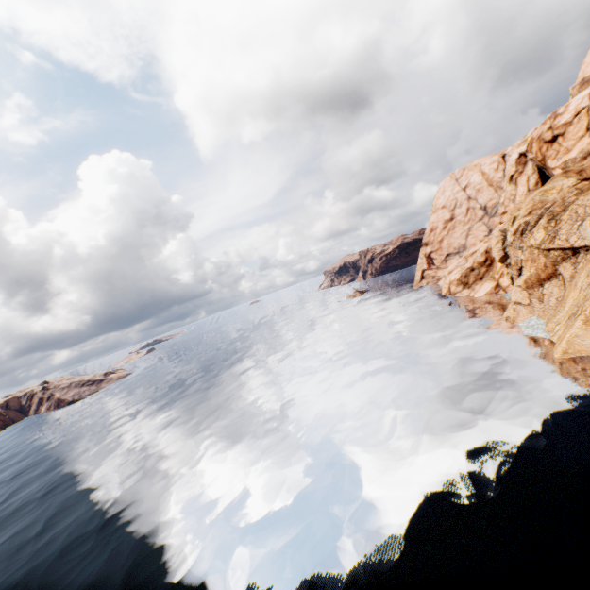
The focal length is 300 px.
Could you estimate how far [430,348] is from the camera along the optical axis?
40.6 m

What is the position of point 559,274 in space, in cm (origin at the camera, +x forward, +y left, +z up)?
(3518, -3087, 238)

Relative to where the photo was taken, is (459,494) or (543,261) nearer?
(459,494)

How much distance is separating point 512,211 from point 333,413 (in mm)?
41861

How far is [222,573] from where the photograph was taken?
61.6 feet

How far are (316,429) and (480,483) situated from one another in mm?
16048

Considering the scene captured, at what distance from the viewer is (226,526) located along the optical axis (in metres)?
22.6

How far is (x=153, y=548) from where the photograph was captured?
23107 millimetres

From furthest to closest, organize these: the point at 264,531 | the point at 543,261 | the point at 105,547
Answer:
1. the point at 543,261
2. the point at 105,547
3. the point at 264,531

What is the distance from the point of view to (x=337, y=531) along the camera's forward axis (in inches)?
735

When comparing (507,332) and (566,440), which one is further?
(507,332)

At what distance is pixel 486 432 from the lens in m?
22.1

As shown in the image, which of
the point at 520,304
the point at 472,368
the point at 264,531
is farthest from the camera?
the point at 520,304

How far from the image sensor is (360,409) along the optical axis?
31951 millimetres

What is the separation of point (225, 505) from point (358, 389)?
18.7 m

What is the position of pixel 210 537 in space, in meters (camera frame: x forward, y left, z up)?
(22.04, 6.12, -17.66)

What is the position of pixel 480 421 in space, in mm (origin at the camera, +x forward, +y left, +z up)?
(23460, -14440, -9867)

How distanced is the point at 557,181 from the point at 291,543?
5089 cm

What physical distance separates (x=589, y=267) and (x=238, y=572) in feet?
133

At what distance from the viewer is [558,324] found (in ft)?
104

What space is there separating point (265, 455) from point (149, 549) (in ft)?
36.8

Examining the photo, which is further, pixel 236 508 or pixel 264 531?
pixel 236 508

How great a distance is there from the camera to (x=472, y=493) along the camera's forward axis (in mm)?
17841
